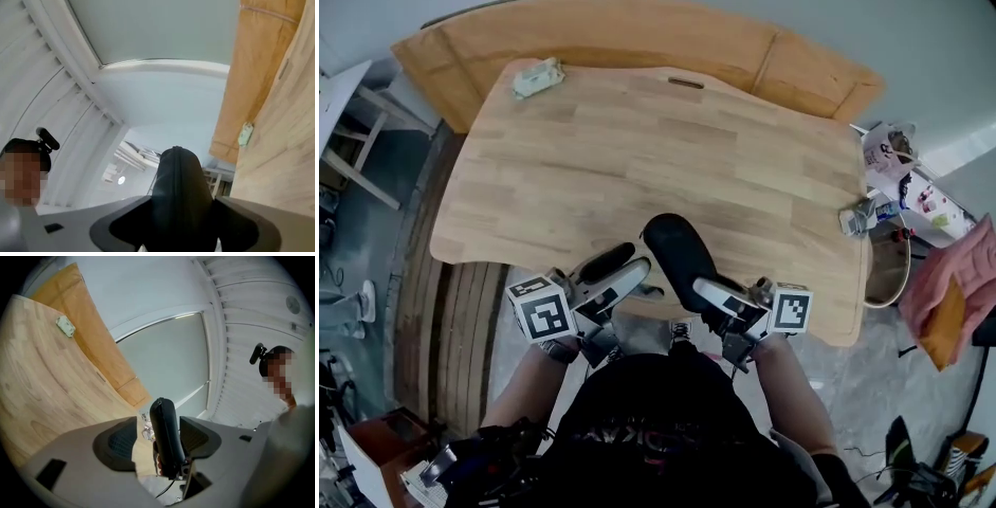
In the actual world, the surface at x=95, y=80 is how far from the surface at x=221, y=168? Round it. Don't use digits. Two hundred eighteen centimetres
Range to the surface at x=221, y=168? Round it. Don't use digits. One hundred thirty-four centimetres
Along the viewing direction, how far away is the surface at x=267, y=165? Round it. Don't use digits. Twenty-eight centimetres
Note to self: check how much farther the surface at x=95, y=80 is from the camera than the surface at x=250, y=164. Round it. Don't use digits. One hundred two centimetres
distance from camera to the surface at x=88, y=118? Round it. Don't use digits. One hundred eighty-three centimetres
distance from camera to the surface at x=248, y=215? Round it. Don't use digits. Four centimetres
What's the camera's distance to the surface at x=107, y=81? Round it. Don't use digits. One hundred thirty-seven centimetres
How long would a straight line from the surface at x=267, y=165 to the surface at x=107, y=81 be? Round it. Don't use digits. One hundred sixty-nine centimetres
